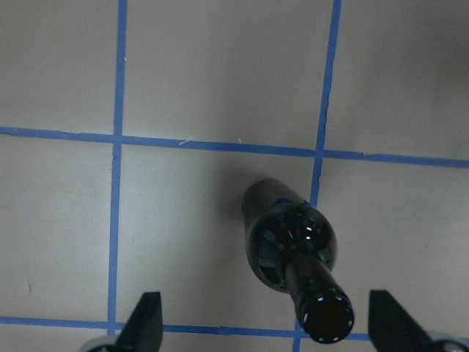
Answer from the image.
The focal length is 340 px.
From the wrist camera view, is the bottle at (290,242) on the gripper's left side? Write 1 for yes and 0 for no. 0
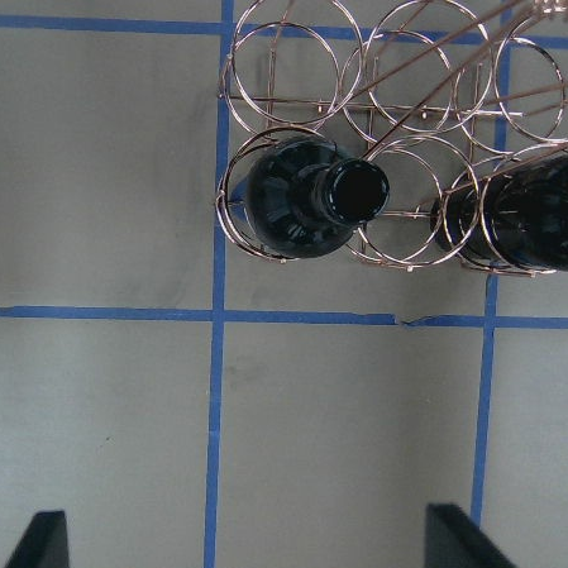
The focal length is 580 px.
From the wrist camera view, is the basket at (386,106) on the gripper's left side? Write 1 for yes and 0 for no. 0
